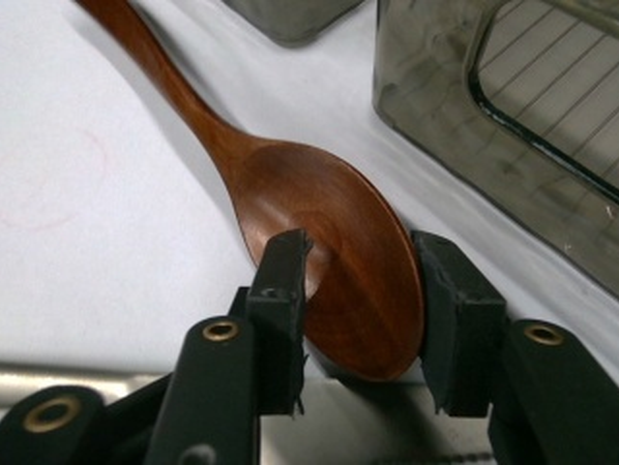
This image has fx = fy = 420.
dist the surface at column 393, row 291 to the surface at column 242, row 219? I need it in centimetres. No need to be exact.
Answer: Somewhere around 4 cm.
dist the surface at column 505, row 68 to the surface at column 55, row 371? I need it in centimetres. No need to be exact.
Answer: Somewhere around 16 cm.
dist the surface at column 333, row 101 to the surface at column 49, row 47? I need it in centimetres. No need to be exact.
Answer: Somewhere around 12 cm.
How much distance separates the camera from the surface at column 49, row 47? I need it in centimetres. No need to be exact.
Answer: Approximately 17 cm.
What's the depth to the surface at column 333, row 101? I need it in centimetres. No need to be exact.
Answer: Roughly 14 cm from the viewpoint.
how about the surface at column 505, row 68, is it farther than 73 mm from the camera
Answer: Yes
